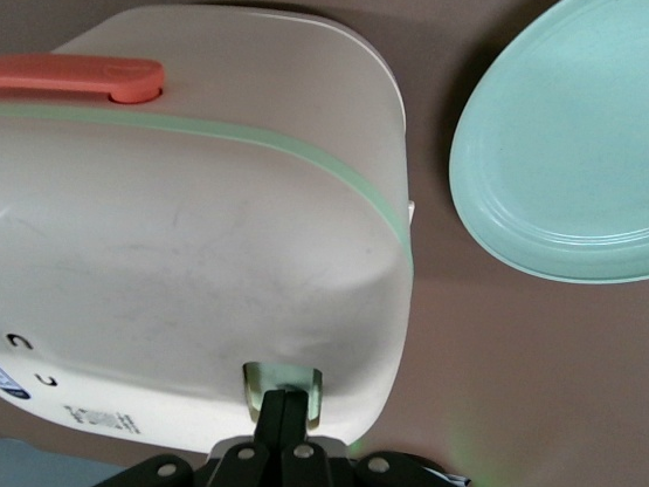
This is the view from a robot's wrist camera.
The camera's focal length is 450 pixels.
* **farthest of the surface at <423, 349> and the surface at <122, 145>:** The surface at <423, 349>.
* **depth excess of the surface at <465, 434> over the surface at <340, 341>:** 39 centimeters.
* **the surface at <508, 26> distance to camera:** 23 centimeters.
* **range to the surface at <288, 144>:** 13 centimeters.
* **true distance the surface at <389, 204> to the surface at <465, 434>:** 47 centimeters.
